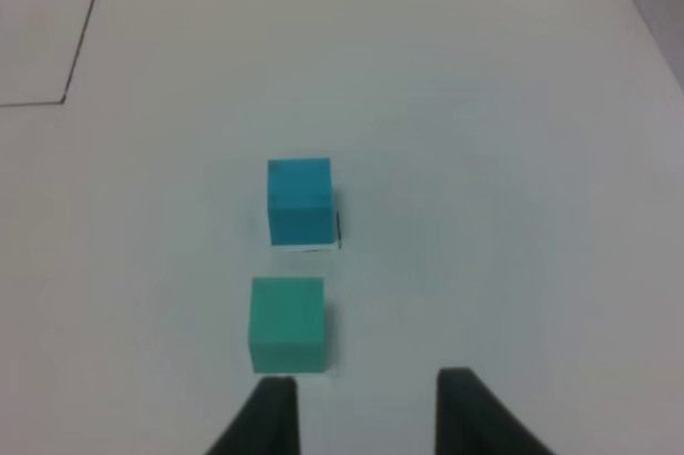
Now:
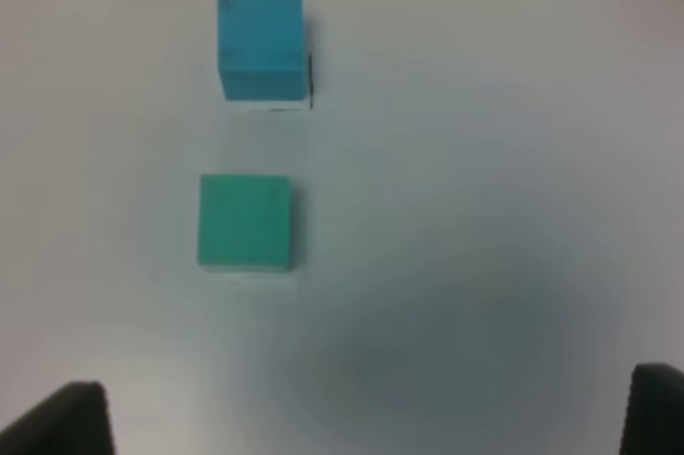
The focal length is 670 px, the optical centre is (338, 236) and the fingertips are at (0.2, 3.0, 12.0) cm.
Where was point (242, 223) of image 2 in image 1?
[285, 310]
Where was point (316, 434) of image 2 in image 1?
out of view
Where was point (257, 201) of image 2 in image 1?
[297, 294]
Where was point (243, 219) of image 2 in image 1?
[286, 308]
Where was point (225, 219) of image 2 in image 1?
[271, 309]
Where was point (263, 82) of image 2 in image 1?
[301, 220]
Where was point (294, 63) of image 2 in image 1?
[323, 202]
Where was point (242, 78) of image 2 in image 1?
[285, 216]
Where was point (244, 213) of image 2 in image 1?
[286, 303]
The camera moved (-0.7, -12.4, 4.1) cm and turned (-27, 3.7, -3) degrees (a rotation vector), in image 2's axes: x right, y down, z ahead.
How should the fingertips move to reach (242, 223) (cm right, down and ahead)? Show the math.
Match in image 1: (285, 310)
Lens distortion: small
Corrected for the turn = (285, 310) rotated by (27, -3.7, 3) degrees = (240, -22)
Parallax in y = -22 - 223 = -245 px
Pixels from centre = -22 - 236 = -258 px
Depth = (focal length × move down - pixels from centre × move ahead) / parallax = (670 × (-12.4) - (-258) × 4.1) / (-245) = (-8308 - (-1057.8)) / (-245) = -7250.2 / (-245) = 29.6 cm
Right of the camera = (x - centre x) × depth / focal length = (242 - 338) × 29.6 / 670 = -4.2 cm
Down from the camera = (y - centre y) × depth / focal length = (223 - 236) × 29.6 / 670 = -0.6 cm
Offset = (right, down, depth) - fingertips = (-4.2, -0.6, 29.6) - (0.2, 3.0, 12.0) = (-4.4, -3.6, 17.6) cm
If I closed now, would that point be between the fingertips? no
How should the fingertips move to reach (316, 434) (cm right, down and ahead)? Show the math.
Match in image 1: out of view, so can't triangulate
Estimated depth ≈ 31.8 cm
Right of the camera = (x - centre x) × depth / focal length = (316 - 338) × 31.8 / 670 = -1.0 cm
Down from the camera = (y - centre y) × depth / focal length = (434 - 236) × 31.8 / 670 = 9.4 cm
Offset = (right, down, depth) - fingertips = (-1.0, 9.4, 31.8) - (0.2, 3.0, 12.0) = (-1.2, 6.4, 19.8) cm
If I closed now, would that point be between the fingertips? no
